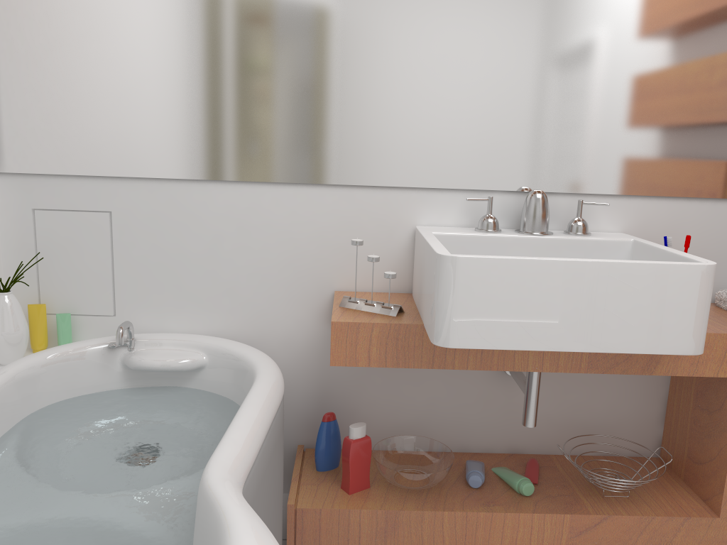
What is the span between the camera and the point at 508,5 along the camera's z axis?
1827 millimetres

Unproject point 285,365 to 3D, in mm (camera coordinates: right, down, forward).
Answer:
(-252, 300, 2039)

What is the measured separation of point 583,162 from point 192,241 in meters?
1.23

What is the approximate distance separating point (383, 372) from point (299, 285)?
0.40 m

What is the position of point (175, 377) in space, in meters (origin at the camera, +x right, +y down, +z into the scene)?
(-0.57, 0.32, 1.90)

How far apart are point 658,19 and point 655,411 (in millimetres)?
1233

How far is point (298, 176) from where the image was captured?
6.27 ft

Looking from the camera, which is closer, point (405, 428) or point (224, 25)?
point (224, 25)

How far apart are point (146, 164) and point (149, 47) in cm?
34

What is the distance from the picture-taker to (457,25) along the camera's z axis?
6.02 ft

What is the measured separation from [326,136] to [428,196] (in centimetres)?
36

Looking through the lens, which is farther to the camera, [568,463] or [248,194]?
[568,463]

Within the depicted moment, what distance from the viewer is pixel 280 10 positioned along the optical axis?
182 centimetres

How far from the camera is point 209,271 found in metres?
1.97

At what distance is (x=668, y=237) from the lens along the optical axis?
1842mm

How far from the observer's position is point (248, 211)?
1938 millimetres

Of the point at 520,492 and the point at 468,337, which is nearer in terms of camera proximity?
the point at 468,337

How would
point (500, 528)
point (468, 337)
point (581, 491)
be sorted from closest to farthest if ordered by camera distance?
1. point (468, 337)
2. point (500, 528)
3. point (581, 491)

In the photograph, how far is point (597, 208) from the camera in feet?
6.42

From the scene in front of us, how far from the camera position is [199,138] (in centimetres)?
189

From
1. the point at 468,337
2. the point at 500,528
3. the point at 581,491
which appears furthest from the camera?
the point at 581,491

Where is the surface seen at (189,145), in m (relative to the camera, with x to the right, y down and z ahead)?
(-0.52, -0.38, 1.89)

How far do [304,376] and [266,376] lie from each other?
43 centimetres
